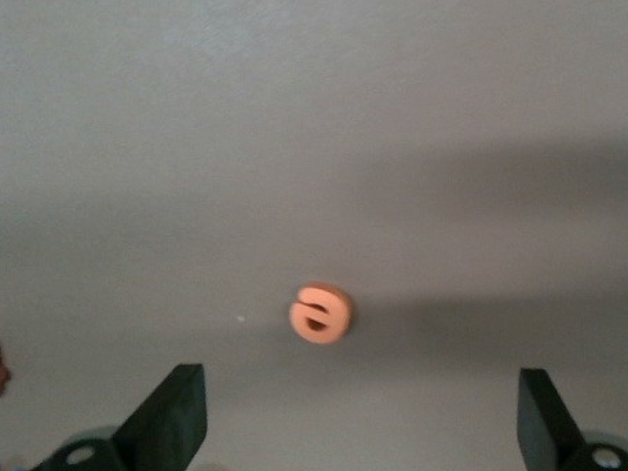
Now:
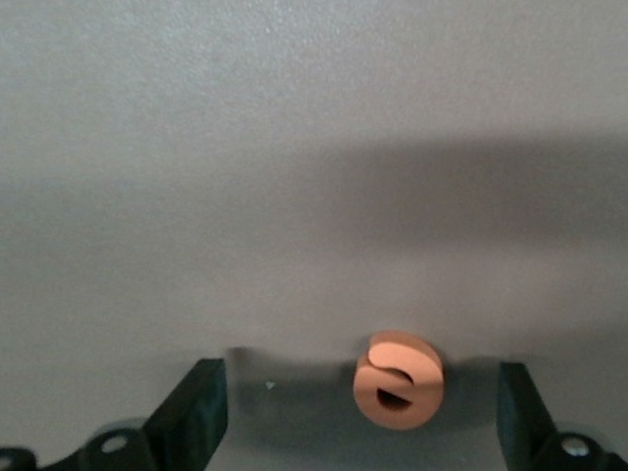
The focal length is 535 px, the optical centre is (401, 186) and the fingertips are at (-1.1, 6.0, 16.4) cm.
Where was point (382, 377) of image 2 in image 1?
[308, 310]
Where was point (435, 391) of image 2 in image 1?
[342, 318]
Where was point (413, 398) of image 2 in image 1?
[329, 323]
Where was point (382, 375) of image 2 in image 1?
[307, 308]
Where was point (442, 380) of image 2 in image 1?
[346, 311]
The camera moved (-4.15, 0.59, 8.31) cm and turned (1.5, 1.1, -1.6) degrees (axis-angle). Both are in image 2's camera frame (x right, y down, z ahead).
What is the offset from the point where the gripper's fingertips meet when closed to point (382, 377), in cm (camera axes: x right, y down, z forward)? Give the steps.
Same point in image 1: (308, 310)
Lens distortion: small
With the camera's turn undone = (308, 310) rotated by (-1.5, -1.1, 1.6) degrees = (293, 323)
Disparity in x = 293 - 382 = -89 px
Pixels from centre = 293 - 401 = -108 px
Depth = (focal length × move right - pixels from centre × move ahead) / disparity = (535 × (-4.15) - (-108) × 8.31) / (-89) = (-2220.25 - (-897.48)) / (-89) = -1322.77 / (-89) = 14.9 cm
Right of the camera = (x - centre x) × depth / focal length = (382 - 401) × 14.9 / 535 = -0.5 cm
Down from the camera = (y - centre y) × depth / focal length = (377 - 186) × 14.9 / 535 = 5.3 cm
Offset = (right, down, depth) - fingertips = (-0.5, 5.3, 14.9) - (-1.1, 6.0, 16.4) = (0.6, -0.7, -1.5) cm
Is that point where the fingertips would close? yes
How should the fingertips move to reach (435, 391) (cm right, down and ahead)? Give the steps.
Same point in image 1: (342, 318)
Lens distortion: small
With the camera's turn undone = (342, 318) rotated by (-1.5, -1.1, 1.6) degrees = (327, 331)
Disparity in x = 327 - 435 = -108 px
Pixels from centre = 327 - 401 = -74 px
Depth = (focal length × move right - pixels from centre × move ahead) / disparity = (535 × (-4.15) - (-74) × 8.31) / (-108) = (-2220.25 - (-614.94)) / (-108) = -1605.31 / (-108) = 14.9 cm
Right of the camera = (x - centre x) × depth / focal length = (435 - 401) × 14.9 / 535 = 0.9 cm
Down from the camera = (y - centre y) × depth / focal length = (391 - 186) × 14.9 / 535 = 5.7 cm
Offset = (right, down, depth) - fingertips = (0.9, 5.7, 14.9) - (-1.1, 6.0, 16.4) = (2.0, -0.3, -1.5) cm
Is that point where the fingertips would close? maybe
